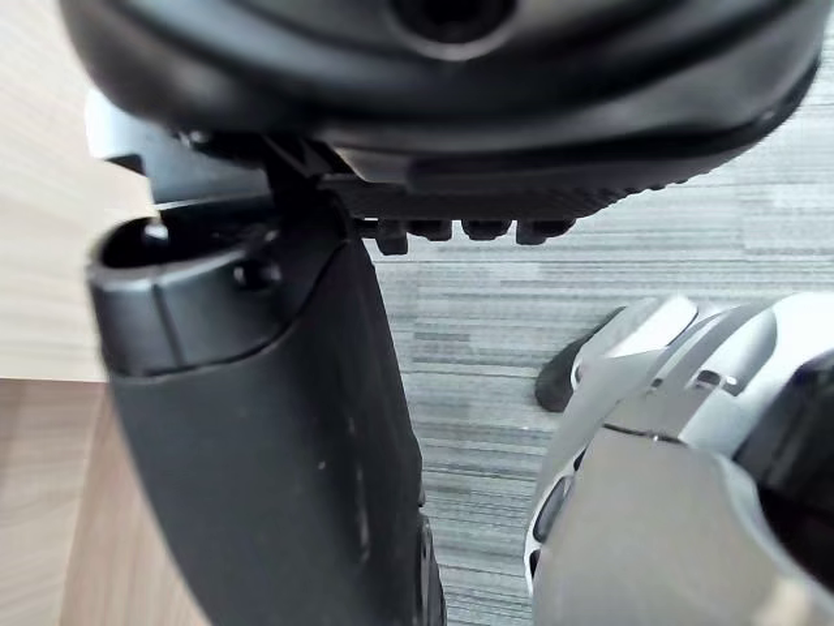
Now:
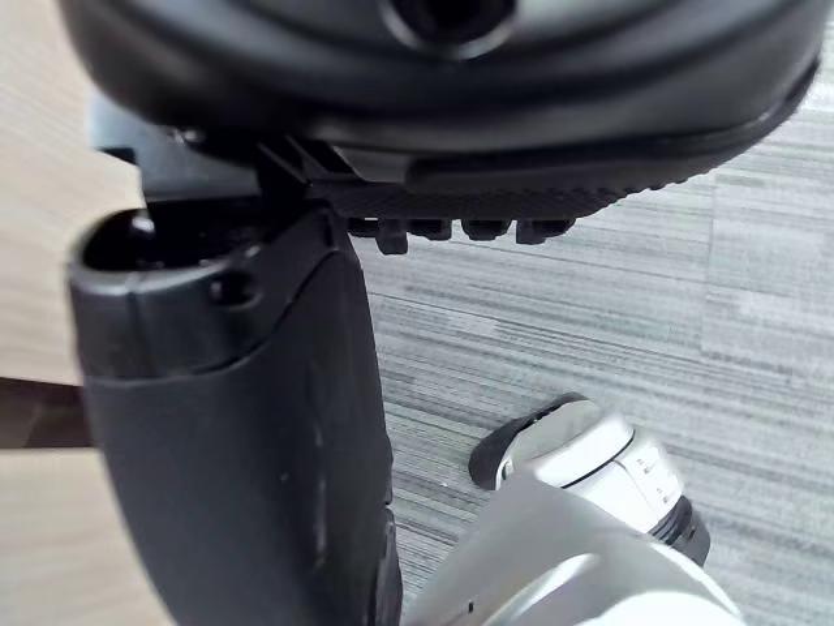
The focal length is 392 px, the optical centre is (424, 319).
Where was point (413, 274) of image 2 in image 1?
hidden
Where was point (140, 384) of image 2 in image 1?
on the gripper
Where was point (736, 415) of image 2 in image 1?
hidden
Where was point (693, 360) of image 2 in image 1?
[740, 259]
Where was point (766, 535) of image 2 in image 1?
out of view
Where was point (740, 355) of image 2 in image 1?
[783, 246]
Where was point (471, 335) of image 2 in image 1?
[516, 282]
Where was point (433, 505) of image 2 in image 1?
[517, 450]
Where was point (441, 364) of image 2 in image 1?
[493, 316]
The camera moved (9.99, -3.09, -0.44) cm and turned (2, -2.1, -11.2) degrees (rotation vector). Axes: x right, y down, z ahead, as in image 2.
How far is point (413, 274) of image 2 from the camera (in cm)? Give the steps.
Same point in image 1: hidden, so can't triangulate
Estimated depth ≈ 66.9 cm
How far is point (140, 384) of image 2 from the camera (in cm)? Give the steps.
Same point in image 1: it moves with the camera, so can't triangulate
Estimated depth ≈ 4.7 cm
